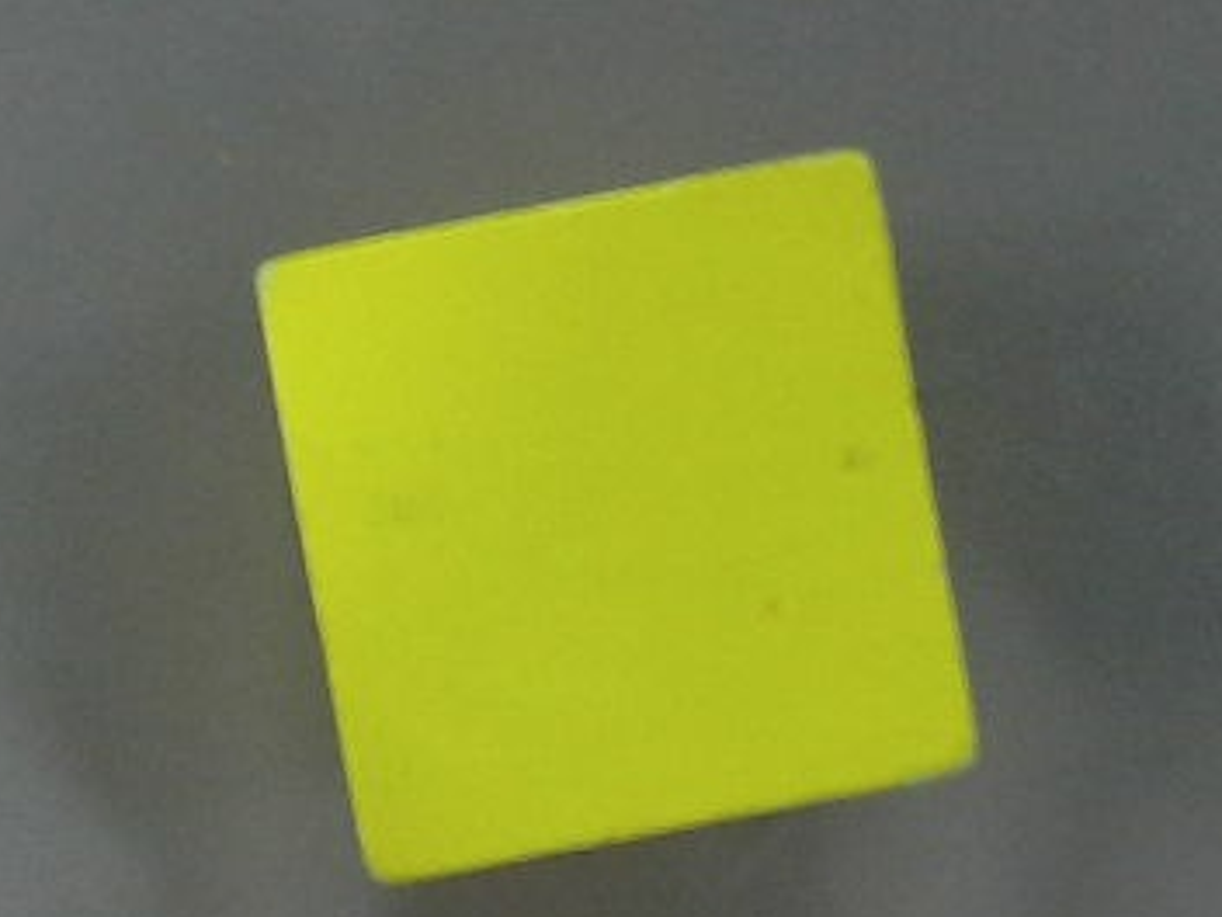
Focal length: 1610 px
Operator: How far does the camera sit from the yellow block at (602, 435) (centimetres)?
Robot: Looks like 12.7 cm.
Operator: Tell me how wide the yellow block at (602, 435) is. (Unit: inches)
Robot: I'd put it at 1.9 in.
